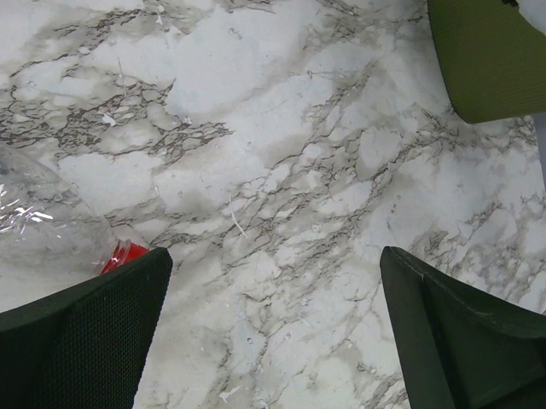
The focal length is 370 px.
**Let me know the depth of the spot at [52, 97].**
241 millimetres

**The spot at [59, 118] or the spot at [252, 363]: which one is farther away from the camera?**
the spot at [252, 363]

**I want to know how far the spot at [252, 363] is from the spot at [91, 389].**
230 millimetres

